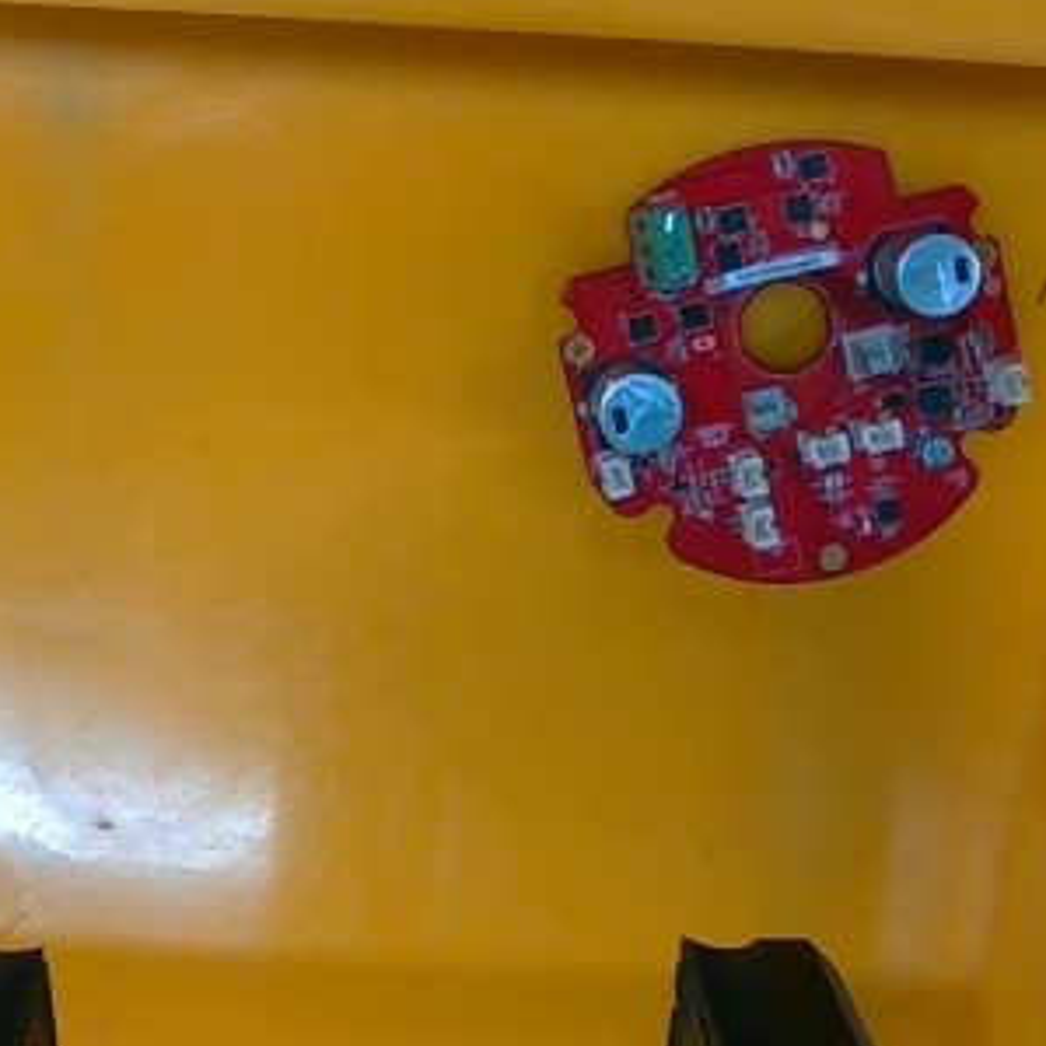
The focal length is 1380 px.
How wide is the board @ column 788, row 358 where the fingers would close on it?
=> 9.1 cm.
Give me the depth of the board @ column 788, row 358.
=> 28.4 cm.
